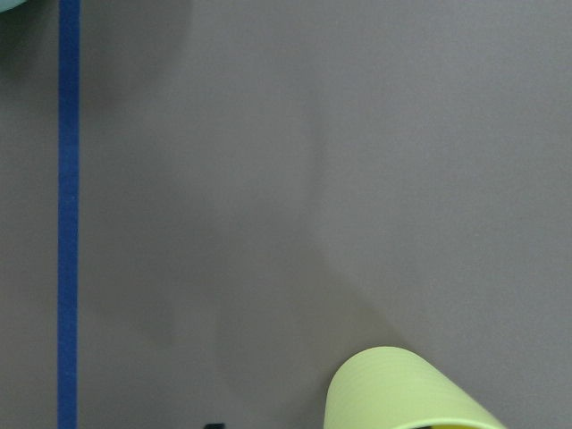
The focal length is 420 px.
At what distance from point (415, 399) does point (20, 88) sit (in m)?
0.219

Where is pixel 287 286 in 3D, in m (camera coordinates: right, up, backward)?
(0.000, -0.034, -0.203)

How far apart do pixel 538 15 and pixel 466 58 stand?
39mm

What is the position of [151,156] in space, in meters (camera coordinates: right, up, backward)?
(-0.065, 0.029, -0.200)

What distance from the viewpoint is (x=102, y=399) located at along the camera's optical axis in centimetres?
20.9

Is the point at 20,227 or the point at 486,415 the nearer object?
the point at 486,415

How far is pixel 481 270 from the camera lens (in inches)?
7.94

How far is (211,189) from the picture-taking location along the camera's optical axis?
0.200 meters

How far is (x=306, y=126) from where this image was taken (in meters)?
0.197

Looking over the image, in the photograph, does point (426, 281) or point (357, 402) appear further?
point (426, 281)

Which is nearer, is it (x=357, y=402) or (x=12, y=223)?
(x=357, y=402)

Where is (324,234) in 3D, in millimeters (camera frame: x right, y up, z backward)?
(19, -9, -201)

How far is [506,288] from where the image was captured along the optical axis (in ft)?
0.663

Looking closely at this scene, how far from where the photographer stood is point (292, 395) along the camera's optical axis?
20.8cm

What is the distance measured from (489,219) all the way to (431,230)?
28 millimetres

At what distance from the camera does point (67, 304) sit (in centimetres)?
20.6

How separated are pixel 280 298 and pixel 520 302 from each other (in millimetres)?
117

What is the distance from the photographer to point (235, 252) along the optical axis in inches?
7.97

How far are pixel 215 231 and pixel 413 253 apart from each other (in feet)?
0.316

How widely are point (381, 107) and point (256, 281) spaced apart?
10.2 centimetres

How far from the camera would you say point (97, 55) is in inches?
7.74
